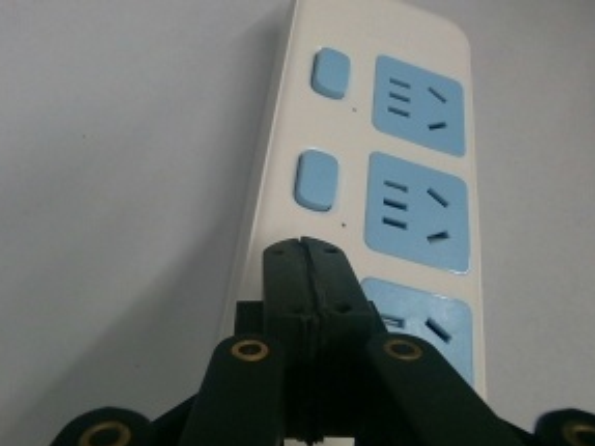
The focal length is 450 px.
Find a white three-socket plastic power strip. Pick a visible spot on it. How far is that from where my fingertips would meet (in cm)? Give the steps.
Where the fingertips would meet: at (298, 274), depth ≈ 11.2 cm
White three-socket plastic power strip: at (378, 187), depth ≈ 13.3 cm
Ahead = object depth − fingertip depth = 13.3 − 11.2 = 2.1 cm
Right of the fingertips ≈ 2.6 cm
Down from the fingertips ≈ -2.5 cm
Distance = √(ahead² + right² + down²) = √(2.1² + 2.6² + (-2.5)²) = 4.2 cm
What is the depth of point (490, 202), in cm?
18.2
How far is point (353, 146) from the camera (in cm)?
13.7
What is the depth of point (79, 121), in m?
0.15
